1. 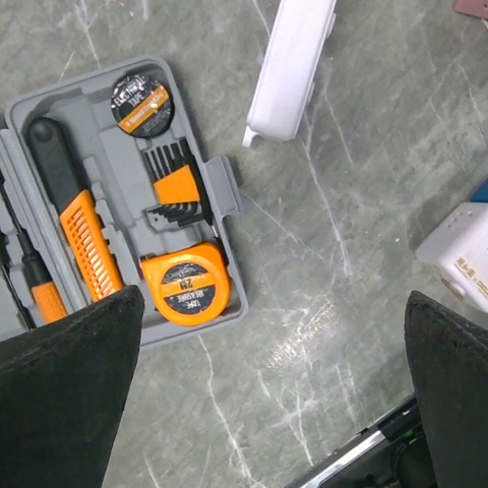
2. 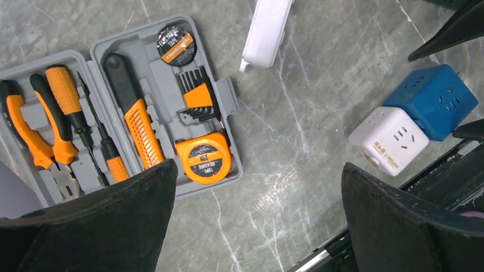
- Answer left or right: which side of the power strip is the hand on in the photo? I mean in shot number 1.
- left
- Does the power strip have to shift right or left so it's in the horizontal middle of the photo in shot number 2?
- left
